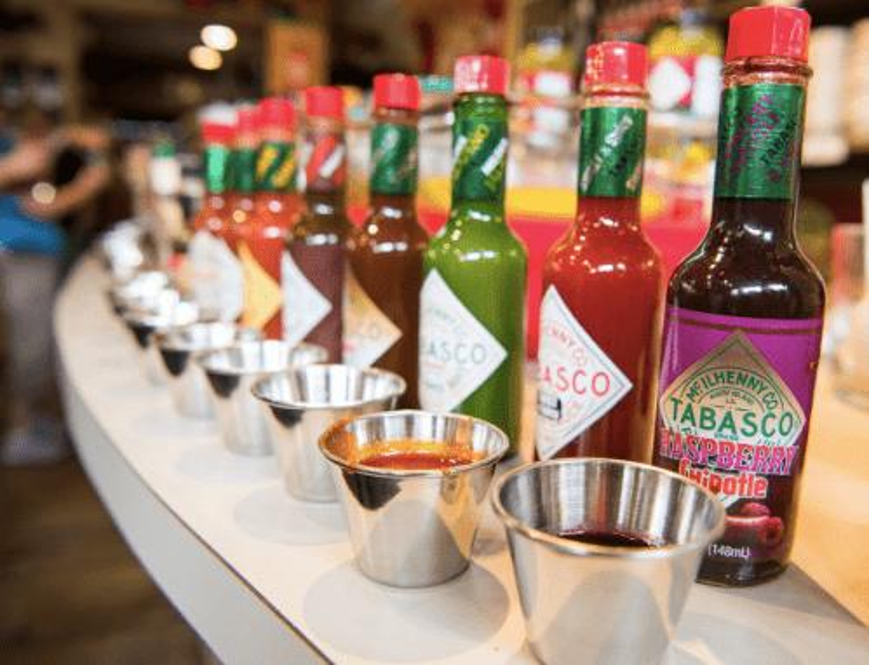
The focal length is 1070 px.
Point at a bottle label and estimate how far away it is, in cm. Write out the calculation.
Location: (739, 420)
Edge pixels: (728, 317), (754, 559)
Apparent size = sqrt((754 - 728)**2 + (559 - 317)**2) = 243 px
Actual size ~ 7.8 cm
Distance from the camera = focal length * actual size / apparent size = 1070 * 7.8 / 243 = 34.3 cm
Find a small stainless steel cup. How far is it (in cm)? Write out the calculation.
Location: (411, 498)
Edge pixels: (408, 585), (418, 411)
Apparent size = sqrt((418 - 408)**2 + (585 - 411)**2) = 174 px
Actual size ~ 5.6 cm
Distance from the camera = focal length * actual size / apparent size = 1070 * 5.6 / 174 = 34.4 cm
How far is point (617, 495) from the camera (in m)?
0.336
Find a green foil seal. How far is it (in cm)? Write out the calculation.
Location: (760, 141)
Edge pixels: (747, 197), (770, 84)
Apparent size = sqrt((770 - 747)**2 + (197 - 84)**2) = 115 px
Actual size ~ 3.7 cm
Distance from the camera = focal length * actual size / apparent size = 1070 * 3.7 / 115 = 34.4 cm
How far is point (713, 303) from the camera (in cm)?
34.2
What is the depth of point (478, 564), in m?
0.365
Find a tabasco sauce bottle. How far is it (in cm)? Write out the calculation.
Location: (749, 310)
Edge pixels: (734, 582), (765, 7)
Apparent size = sqrt((765 - 734)**2 + (582 - 7)**2) = 576 px
Actual size ~ 18.4 cm
Distance from the camera = focal length * actual size / apparent size = 1070 * 18.4 / 576 = 34.2 cm
